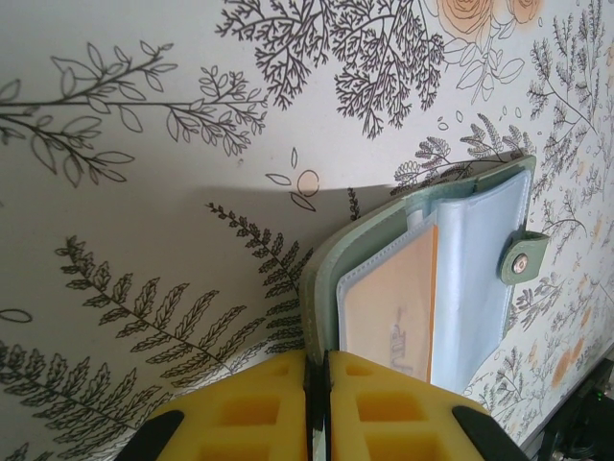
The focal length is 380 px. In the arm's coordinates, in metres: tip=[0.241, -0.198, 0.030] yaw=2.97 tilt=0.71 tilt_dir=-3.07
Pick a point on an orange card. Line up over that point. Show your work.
Orange card: pixel (389, 307)
Going straight down, the gripper lands at: (277, 337)
Error right in the image ≈ 0.025 m
Error up in the image ≈ 0.008 m
Image right, in the arm's axes = (cos(yaw), sin(yaw)) = (cos(2.97), sin(2.97)) = (-0.985, 0.171)
Image up, in the arm's axes = (-sin(yaw), cos(yaw)) = (-0.171, -0.985)
Move = error right × image right + error up × image up = 0.025 × (-0.985, 0.171) + 0.008 × (-0.171, -0.985) = (-0.026, -0.004) m
Target = tip + move = (0.241, -0.198) + (-0.026, -0.004) = (0.215, -0.202) m
Distance to move = √((-0.026)² + (-0.004)²) = 0.026 m
Lined up before moving (within 0.02 m)? 0.026 ≥ 0.02, so no
